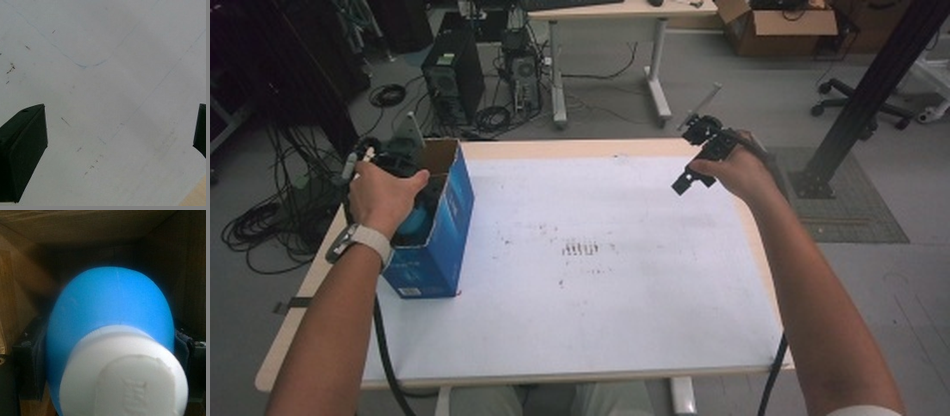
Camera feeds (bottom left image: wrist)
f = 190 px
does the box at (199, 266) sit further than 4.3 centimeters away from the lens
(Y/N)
Y.
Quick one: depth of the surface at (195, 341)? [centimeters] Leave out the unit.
7.3
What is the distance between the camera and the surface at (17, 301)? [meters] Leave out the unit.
0.095
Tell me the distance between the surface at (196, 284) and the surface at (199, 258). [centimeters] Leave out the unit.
1.2
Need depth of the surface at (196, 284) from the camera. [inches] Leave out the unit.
3.6
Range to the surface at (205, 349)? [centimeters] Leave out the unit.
6.9
